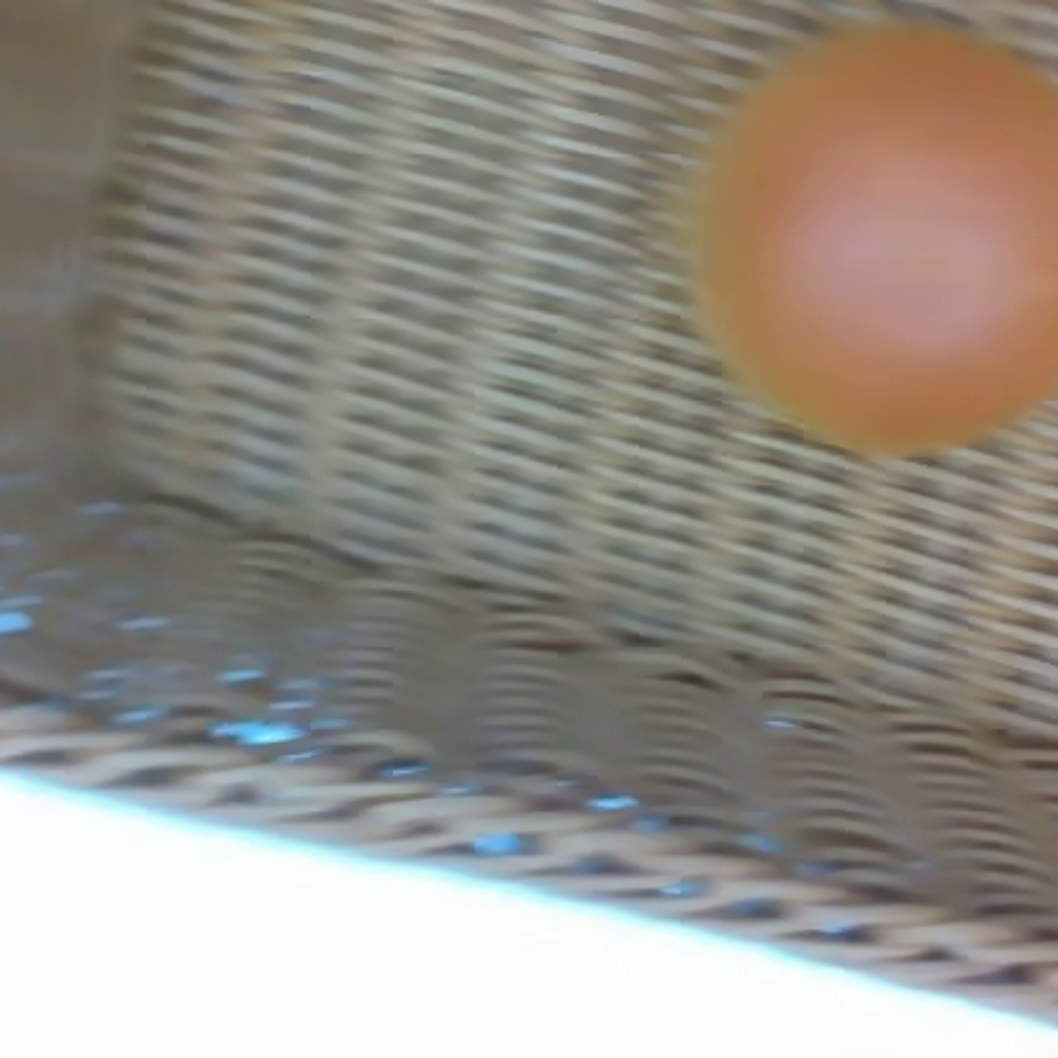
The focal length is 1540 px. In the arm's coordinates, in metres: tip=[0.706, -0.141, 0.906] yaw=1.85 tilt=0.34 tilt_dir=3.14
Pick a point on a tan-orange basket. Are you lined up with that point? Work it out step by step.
Tan-orange basket: at (322, 417)
Going straight down, the gripper lands at: (415, 570)
Gap right in the picture: about -0.015 m
Gap up in the picture: about 0.026 m
Picture right, in the arm's axes = (cos(yaw), sin(yaw)) = (cos(1.85), sin(1.85)) = (-0.276, 0.961)
Picture up, in the arm's axes = (-sin(yaw), cos(yaw)) = (-0.961, -0.276)
Move = gap right * picture right + gap up * picture up = -0.015 * (-0.276, 0.961) + 0.026 * (-0.961, -0.276) = (-0.021, -0.022) m
Target = tip + move = (0.706, -0.141) + (-0.021, -0.022) = (0.685, -0.163) m
Length of the move = sqrt((-0.021)^2 + (-0.022)^2) = 0.030 m
Lined up (within 0.02 m)? 0.030 >= 0.02, so no
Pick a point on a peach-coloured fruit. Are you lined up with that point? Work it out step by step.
Peach-coloured fruit: at (905, 237)
Going straight down, the gripper lands at: (415, 570)
Gap right in the picture: about 0.072 m
Gap up in the picture: about 0.054 m
Picture right, in the arm's axes = (cos(yaw), sin(yaw)) = (cos(1.85), sin(1.85)) = (-0.276, 0.961)
Picture up, in the arm's axes = (-sin(yaw), cos(yaw)) = (-0.961, -0.276)
Move = gap right * picture right + gap up * picture up = 0.072 * (-0.276, 0.961) + 0.054 * (-0.961, -0.276) = (-0.072, 0.054) m
Target = tip + move = (0.706, -0.141) + (-0.072, 0.054) = (0.634, -0.087) m
Length of the move = sqrt((-0.072)^2 + 0.054^2) = 0.090 m
Lined up (within 0.02 m)? 0.090 >= 0.02, so no
